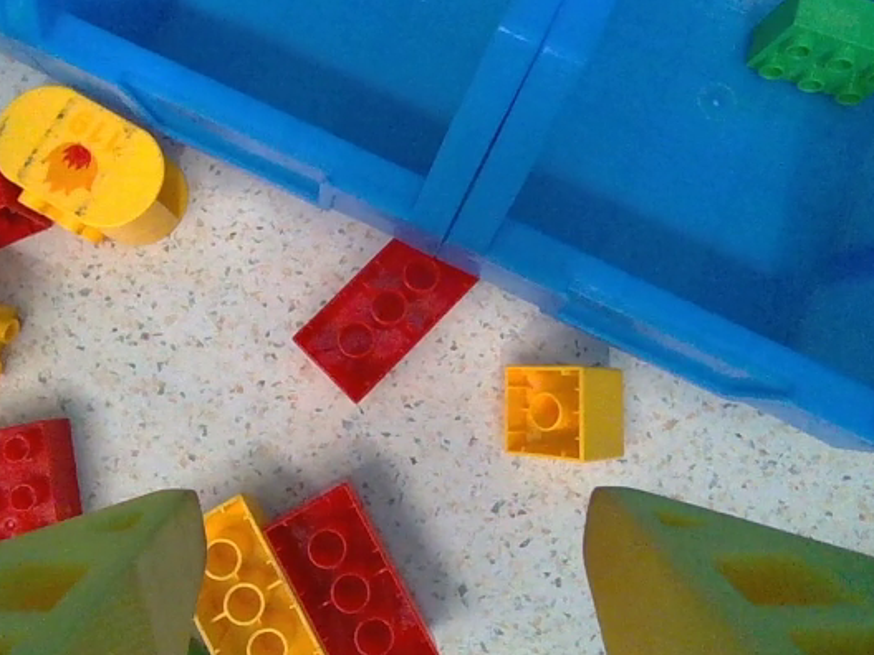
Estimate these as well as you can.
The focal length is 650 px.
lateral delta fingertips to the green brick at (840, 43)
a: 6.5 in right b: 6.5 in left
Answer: a
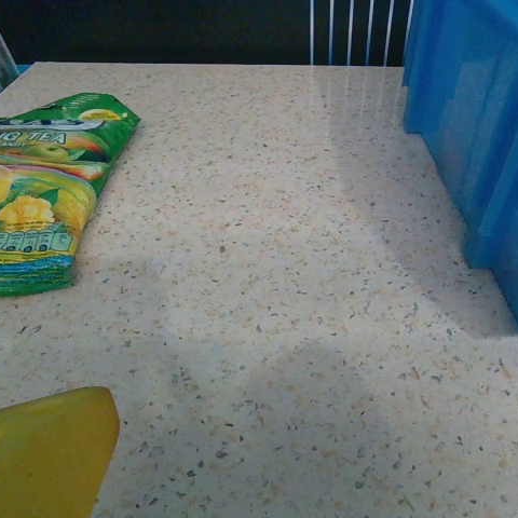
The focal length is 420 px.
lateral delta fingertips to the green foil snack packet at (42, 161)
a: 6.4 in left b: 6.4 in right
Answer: a
